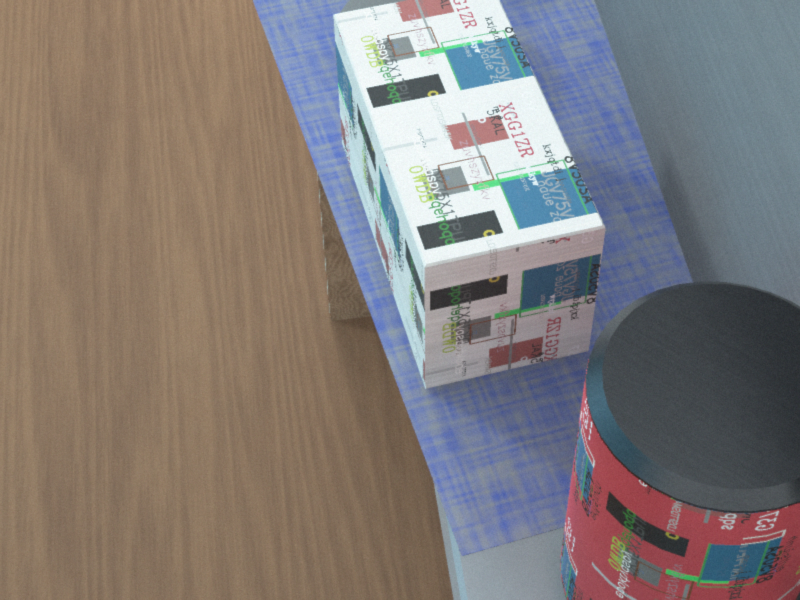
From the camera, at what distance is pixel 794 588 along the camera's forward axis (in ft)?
1.433

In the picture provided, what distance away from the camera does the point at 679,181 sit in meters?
0.562

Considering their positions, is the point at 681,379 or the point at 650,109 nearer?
the point at 681,379

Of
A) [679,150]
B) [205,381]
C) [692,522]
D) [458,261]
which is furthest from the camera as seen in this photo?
[205,381]

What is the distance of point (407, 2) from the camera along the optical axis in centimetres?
55.6

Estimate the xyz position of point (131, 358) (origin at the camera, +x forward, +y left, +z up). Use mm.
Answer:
(1443, 255, -56)

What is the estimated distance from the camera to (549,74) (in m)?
0.630

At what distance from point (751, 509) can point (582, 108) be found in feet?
0.888

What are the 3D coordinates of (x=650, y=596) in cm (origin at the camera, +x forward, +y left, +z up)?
(42.7, -7.0, -8.3)

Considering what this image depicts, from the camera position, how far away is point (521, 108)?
522 millimetres

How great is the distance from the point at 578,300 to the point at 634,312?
101mm

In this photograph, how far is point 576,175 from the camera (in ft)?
1.647

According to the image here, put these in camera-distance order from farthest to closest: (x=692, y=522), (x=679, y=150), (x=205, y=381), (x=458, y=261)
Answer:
(x=205, y=381)
(x=679, y=150)
(x=458, y=261)
(x=692, y=522)

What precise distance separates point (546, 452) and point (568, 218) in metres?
0.083

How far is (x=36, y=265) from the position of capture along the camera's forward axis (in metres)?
1.516

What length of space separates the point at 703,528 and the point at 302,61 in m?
0.317

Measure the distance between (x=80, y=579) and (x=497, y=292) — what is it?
0.890 meters

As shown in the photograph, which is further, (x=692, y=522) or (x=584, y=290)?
(x=584, y=290)

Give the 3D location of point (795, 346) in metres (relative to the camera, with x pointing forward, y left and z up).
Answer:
(0.407, -0.106, -0.012)

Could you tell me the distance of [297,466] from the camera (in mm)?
1366

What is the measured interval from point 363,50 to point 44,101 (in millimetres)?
1186

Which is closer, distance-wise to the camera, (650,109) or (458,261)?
(458,261)

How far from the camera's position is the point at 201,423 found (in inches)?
54.98
